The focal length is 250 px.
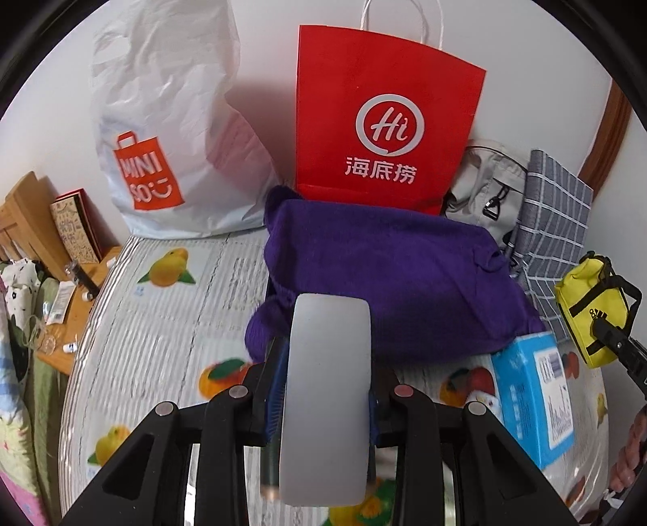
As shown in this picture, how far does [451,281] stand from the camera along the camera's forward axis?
12.03 inches

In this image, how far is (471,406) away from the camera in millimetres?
65

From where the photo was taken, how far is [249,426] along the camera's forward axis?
0.218ft

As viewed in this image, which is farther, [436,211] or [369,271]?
[436,211]

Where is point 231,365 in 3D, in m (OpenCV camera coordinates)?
(-0.087, 0.083, 0.225)

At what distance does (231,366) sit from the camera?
225mm

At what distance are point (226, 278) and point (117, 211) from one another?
0.456m

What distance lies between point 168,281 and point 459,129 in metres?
0.420

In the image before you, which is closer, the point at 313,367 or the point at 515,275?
the point at 313,367

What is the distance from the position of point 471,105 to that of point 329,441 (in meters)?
0.360

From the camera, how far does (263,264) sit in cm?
30.5

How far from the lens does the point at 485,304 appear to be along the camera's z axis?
0.287 m

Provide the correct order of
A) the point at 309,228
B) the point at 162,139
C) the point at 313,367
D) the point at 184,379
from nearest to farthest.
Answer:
the point at 313,367 < the point at 162,139 < the point at 184,379 < the point at 309,228

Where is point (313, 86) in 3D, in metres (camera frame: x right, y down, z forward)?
(-0.006, -0.218, 0.216)

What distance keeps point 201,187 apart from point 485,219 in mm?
412

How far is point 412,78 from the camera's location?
19.5 cm

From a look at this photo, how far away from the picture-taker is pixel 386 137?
10.26 inches

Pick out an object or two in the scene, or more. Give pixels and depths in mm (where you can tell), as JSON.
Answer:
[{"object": "fruit-print table cover", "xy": [162, 324], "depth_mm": 241}, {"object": "yellow bag", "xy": [586, 308]}, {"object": "red paper bag", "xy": [384, 121], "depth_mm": 245}, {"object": "folded purple sweater", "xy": [384, 283], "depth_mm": 295}, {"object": "white MINISO plastic bag", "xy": [162, 142], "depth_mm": 174}, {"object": "wooden shelf", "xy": [79, 323]}]
